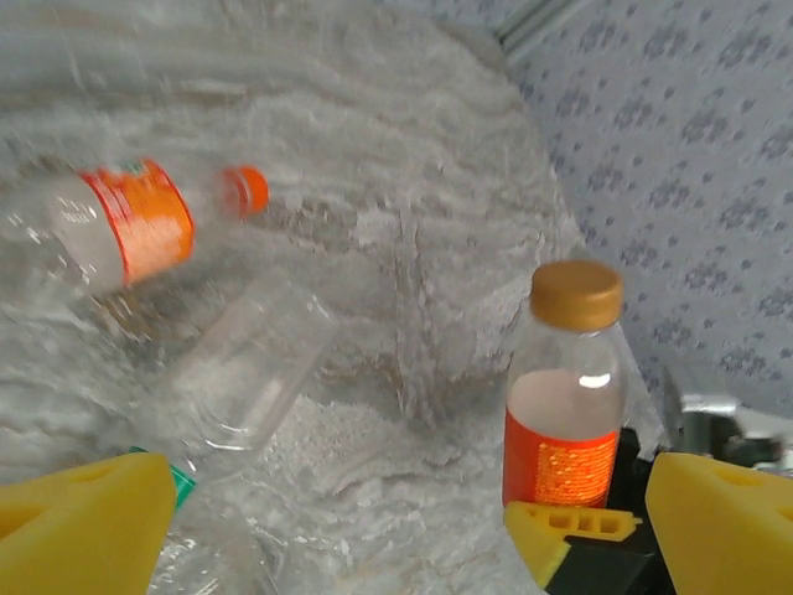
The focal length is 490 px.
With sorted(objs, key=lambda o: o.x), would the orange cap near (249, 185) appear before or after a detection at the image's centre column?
before
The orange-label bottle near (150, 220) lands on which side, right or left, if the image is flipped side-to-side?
right
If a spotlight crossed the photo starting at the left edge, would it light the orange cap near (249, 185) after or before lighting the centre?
before
